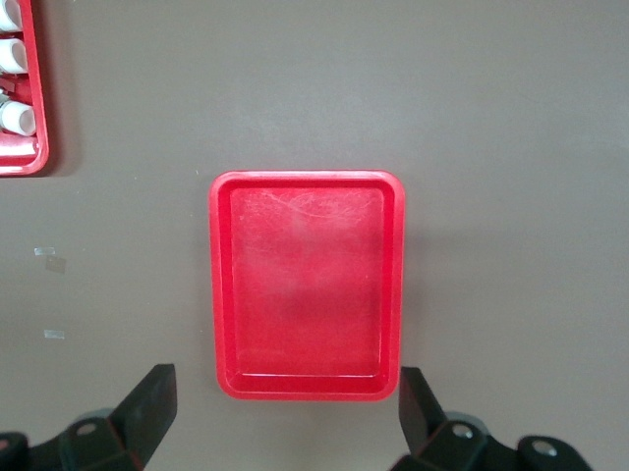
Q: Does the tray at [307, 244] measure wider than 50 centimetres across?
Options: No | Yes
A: No
